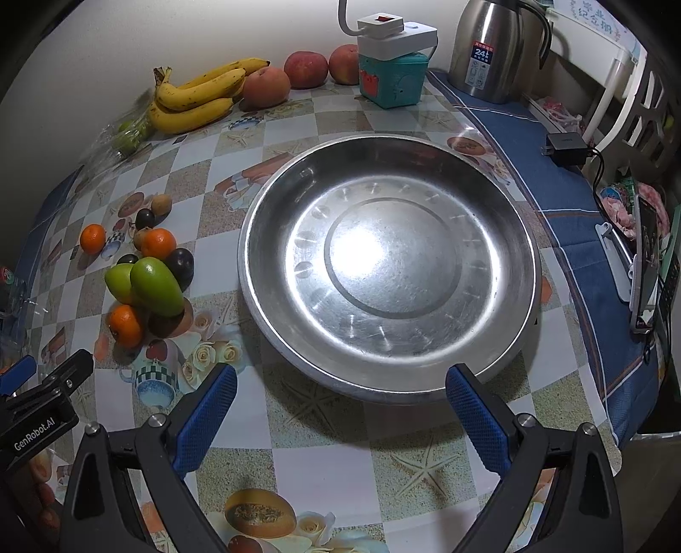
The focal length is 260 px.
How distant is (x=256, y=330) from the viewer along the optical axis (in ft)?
0.616

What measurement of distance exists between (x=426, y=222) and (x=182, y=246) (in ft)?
0.767

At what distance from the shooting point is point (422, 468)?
0.141 m

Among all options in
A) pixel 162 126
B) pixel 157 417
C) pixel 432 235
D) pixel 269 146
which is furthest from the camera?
pixel 162 126

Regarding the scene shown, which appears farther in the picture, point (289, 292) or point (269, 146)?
point (269, 146)

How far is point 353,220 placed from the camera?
0.725ft

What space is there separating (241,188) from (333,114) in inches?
6.55

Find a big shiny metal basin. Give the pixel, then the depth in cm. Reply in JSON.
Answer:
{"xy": [502, 238], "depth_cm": 19.4}

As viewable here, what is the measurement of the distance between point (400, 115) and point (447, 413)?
35.0cm

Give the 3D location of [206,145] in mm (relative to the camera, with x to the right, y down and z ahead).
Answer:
(-182, -201, 282)

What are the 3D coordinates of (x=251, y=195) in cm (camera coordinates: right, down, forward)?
(-8.8, -9.7, 23.9)

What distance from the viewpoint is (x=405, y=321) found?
186 millimetres

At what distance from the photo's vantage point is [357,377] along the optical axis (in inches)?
5.93

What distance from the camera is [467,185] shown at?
213 millimetres

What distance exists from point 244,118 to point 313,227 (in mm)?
246

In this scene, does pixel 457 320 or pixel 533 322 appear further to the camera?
pixel 457 320

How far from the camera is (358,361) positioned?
171 millimetres

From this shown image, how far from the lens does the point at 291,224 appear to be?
0.217 metres

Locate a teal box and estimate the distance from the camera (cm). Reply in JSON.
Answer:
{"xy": [392, 78], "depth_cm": 24.9}

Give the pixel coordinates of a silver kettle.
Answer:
(490, 46)
